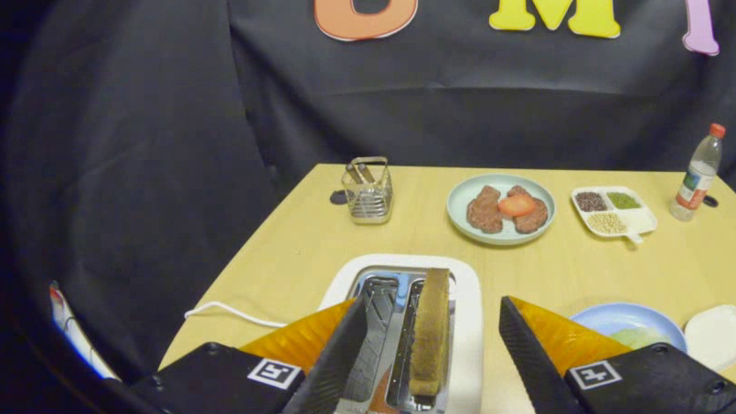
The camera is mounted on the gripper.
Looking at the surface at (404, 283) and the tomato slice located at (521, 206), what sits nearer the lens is the surface at (404, 283).
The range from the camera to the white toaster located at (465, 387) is 139 millimeters.
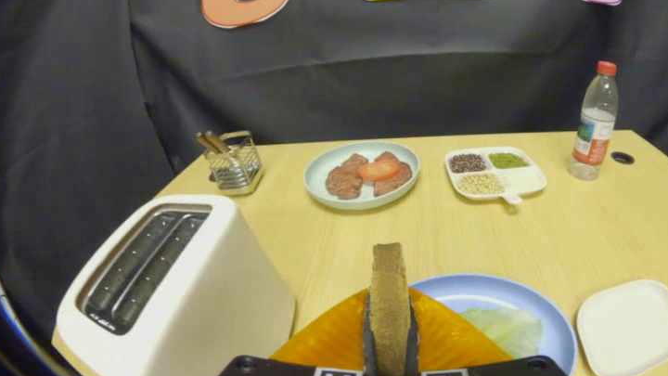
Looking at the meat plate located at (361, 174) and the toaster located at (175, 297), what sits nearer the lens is the toaster.
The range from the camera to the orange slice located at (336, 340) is 101 millimeters.
